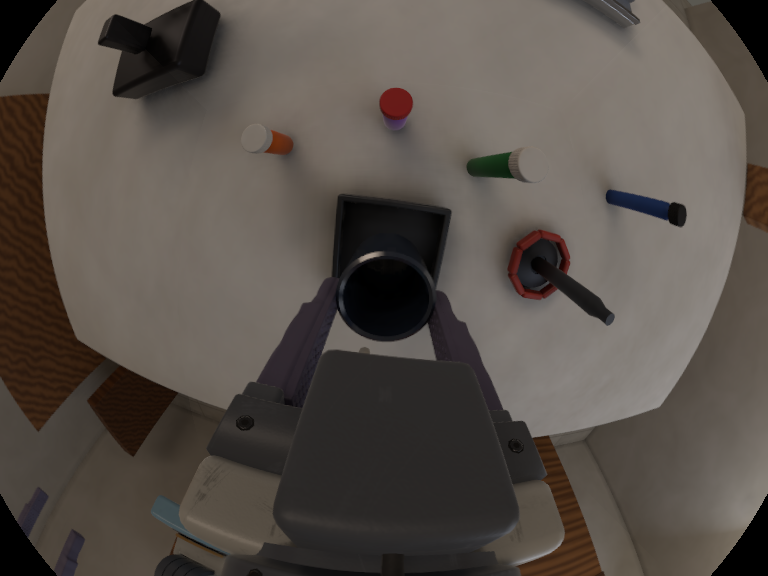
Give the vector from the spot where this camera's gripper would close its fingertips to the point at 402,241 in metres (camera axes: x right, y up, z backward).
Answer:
(0.011, 0.035, 0.003)

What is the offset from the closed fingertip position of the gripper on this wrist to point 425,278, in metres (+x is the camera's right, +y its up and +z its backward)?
(0.022, 0.010, 0.031)

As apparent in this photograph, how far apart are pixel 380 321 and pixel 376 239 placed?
0.05m

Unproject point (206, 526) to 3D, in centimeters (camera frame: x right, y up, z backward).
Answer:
(-3.2, -4.3, -2.5)

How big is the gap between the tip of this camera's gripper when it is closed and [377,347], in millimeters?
145

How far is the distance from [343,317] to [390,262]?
6.3 cm

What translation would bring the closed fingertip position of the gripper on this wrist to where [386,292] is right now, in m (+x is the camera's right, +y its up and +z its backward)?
(0.002, 0.002, -0.033)

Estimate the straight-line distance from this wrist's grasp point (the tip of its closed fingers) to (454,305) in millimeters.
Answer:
130

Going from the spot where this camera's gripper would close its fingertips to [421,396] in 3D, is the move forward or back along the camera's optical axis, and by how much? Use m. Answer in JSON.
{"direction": "back", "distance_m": 0.128}

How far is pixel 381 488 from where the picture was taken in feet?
0.08

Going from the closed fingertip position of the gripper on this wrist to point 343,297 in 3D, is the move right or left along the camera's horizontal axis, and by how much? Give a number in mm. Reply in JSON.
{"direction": "left", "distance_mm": 23}

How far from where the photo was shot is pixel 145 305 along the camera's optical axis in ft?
0.95

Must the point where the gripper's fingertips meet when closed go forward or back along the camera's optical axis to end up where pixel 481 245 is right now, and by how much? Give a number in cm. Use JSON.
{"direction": "forward", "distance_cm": 7.8}

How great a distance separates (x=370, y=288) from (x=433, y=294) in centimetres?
7.1

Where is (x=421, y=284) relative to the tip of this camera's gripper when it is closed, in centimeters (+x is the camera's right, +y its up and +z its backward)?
(2.4, 0.7, -0.2)

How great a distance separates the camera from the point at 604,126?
0.18 meters

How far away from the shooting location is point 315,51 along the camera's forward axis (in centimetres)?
17.0

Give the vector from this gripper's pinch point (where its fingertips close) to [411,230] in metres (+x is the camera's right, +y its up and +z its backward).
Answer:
(0.024, 0.057, -0.063)

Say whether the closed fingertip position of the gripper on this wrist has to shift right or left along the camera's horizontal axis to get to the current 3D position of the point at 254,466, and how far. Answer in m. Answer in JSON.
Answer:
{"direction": "left", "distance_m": 0.027}

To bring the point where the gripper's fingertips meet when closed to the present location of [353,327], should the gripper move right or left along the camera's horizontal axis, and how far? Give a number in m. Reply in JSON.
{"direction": "left", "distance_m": 0.018}
